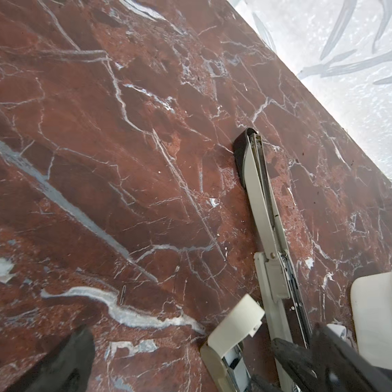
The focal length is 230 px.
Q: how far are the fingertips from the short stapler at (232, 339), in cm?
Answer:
About 7.0 cm
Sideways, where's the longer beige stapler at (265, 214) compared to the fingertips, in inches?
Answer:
2.9 in right
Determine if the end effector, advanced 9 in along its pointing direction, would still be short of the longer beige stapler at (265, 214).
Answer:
No
